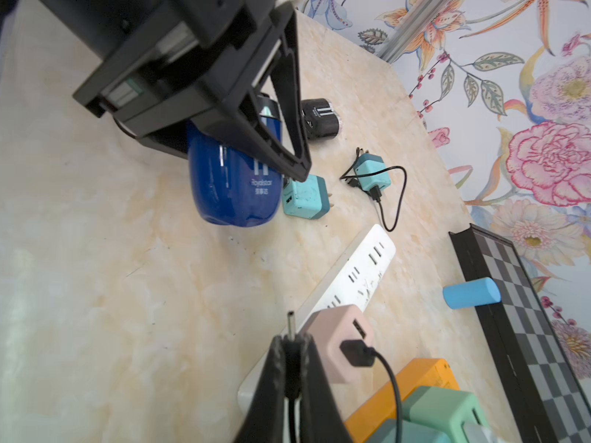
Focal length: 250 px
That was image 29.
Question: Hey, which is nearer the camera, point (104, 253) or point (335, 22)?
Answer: point (104, 253)

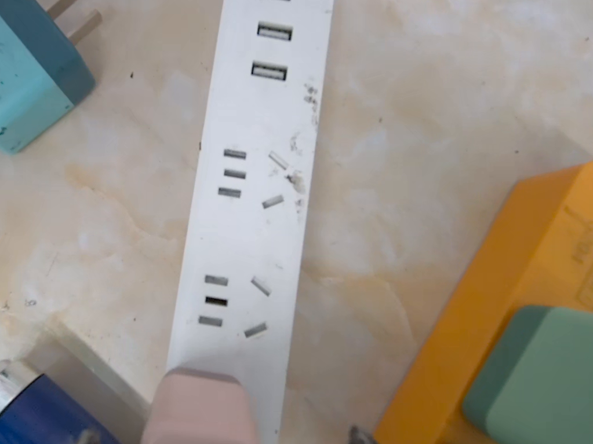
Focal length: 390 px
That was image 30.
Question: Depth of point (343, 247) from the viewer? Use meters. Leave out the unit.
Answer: 0.165

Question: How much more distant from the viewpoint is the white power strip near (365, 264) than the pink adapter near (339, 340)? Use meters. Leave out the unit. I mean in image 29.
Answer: 0.113

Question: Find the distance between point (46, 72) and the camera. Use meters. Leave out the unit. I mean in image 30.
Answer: 0.121

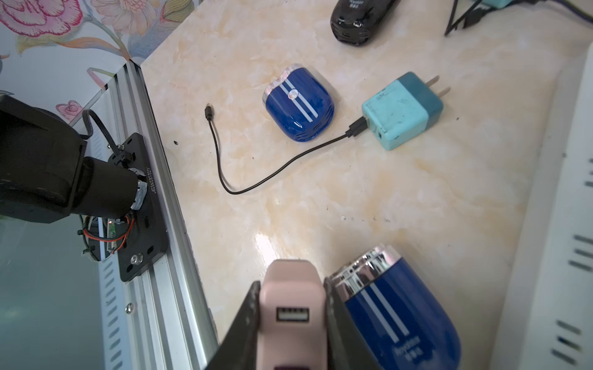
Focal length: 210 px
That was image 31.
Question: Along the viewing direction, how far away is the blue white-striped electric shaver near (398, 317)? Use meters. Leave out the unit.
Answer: 0.117

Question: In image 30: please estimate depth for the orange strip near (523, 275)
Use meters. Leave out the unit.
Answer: 0.147

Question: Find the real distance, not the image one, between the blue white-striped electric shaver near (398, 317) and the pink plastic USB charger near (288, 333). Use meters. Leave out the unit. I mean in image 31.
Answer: 0.077

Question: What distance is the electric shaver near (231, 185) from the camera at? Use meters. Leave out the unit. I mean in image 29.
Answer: 0.118

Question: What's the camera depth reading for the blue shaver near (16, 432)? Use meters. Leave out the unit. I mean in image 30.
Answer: 0.101

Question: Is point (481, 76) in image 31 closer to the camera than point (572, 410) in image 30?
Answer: No.

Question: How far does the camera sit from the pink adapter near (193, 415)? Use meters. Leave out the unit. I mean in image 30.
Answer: 0.082

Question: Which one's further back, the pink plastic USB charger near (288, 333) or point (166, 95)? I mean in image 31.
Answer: point (166, 95)

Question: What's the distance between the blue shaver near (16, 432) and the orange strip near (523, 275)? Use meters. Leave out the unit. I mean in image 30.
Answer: 0.169

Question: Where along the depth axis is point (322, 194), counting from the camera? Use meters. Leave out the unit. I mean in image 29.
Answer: 0.268

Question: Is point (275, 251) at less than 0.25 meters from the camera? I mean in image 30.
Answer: Yes.

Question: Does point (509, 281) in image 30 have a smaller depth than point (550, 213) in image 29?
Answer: Yes.

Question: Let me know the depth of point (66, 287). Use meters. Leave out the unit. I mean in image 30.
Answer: 0.137

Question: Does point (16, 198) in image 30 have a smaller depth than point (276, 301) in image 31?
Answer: No.

